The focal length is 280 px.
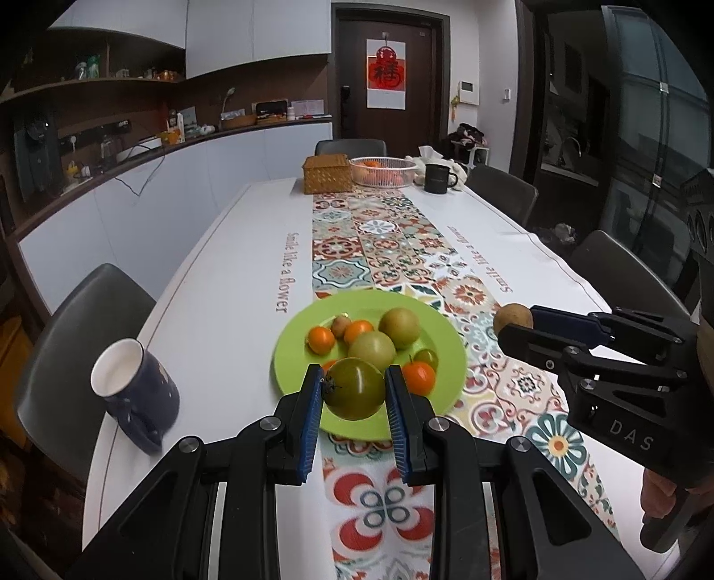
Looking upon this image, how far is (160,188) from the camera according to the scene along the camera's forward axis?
3.290ft

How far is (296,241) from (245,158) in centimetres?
150.4

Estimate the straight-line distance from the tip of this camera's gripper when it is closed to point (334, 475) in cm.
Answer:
14.8

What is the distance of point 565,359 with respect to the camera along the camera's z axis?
94mm

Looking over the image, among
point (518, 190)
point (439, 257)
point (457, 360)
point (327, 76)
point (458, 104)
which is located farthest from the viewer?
point (458, 104)

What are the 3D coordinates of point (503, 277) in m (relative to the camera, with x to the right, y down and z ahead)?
(0.280, -0.048, 0.459)

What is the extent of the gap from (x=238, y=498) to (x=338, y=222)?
0.642m

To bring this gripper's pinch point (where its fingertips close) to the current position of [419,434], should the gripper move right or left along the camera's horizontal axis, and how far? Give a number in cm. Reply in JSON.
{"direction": "right", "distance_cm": 2.1}

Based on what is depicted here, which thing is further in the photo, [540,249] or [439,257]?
[540,249]

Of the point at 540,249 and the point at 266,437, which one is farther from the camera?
the point at 540,249

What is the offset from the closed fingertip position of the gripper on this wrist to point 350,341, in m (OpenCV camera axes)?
(-0.004, 0.009, 0.181)

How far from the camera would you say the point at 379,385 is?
118 millimetres

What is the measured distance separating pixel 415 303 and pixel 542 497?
0.329 meters

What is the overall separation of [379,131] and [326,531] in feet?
8.241

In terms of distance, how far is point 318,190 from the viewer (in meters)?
0.838

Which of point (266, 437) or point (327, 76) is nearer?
point (266, 437)

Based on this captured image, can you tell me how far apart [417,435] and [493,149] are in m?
2.324

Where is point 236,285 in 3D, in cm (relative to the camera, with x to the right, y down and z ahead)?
(-20.4, -3.1, 44.6)

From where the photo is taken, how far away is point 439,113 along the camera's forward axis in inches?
72.35

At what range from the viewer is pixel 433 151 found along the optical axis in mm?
932

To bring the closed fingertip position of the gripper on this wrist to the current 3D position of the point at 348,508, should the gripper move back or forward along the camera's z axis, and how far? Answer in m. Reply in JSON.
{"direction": "forward", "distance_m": 0.057}

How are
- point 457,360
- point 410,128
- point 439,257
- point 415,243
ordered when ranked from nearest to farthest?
point 457,360, point 439,257, point 415,243, point 410,128

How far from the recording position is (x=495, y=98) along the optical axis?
1472 millimetres

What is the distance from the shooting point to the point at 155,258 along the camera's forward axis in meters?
1.009

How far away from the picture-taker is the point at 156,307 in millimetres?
397

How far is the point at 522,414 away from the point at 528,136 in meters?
1.978

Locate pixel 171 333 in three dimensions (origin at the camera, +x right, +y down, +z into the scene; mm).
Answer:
(-281, 46, 353)
